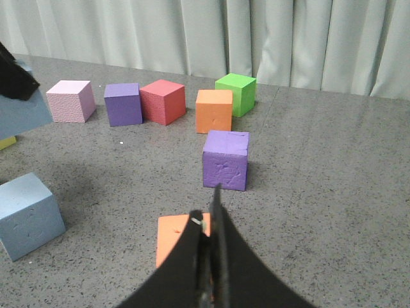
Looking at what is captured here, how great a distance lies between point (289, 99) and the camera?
2.242 ft

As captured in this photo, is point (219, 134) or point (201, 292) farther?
point (219, 134)

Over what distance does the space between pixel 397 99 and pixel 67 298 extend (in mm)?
706

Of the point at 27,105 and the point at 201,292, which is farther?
the point at 27,105

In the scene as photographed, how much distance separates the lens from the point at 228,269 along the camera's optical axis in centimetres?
7.5

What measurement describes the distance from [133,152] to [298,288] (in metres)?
0.320

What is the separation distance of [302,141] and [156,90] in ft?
0.898

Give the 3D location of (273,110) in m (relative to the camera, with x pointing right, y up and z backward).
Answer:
(0.143, 0.074, -0.642)

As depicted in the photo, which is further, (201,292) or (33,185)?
(33,185)

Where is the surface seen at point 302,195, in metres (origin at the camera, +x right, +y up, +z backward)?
(0.133, -0.066, -0.423)

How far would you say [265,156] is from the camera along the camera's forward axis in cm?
50.2

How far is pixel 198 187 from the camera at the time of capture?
17.36 inches

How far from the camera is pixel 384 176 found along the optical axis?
1.505ft

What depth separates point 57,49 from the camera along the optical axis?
0.925m

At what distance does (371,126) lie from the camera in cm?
58.0

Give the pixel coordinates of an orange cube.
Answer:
[176, 238]

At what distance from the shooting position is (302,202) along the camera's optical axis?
0.414 metres

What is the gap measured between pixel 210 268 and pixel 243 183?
1.079 feet
